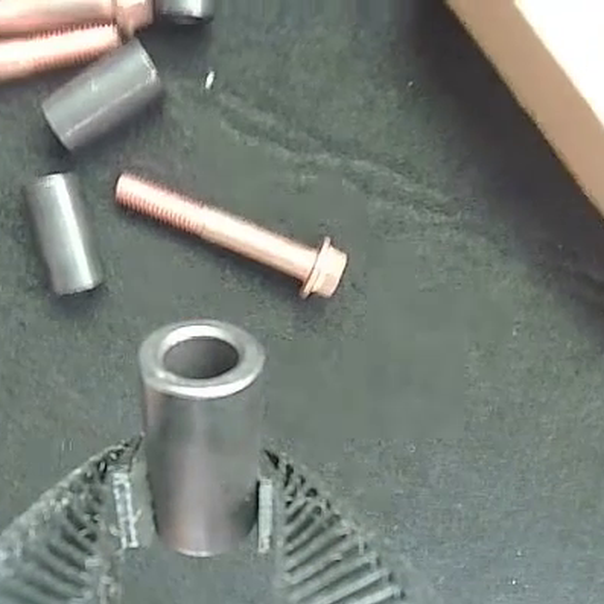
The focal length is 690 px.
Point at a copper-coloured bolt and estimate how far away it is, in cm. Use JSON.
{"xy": [228, 232], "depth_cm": 22.2}
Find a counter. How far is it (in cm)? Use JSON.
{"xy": [466, 457], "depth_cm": 24.9}
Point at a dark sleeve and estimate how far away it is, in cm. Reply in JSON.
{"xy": [200, 397], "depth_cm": 10.3}
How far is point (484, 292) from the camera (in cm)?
23.6
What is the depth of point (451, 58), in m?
0.219
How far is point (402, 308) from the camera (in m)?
0.237
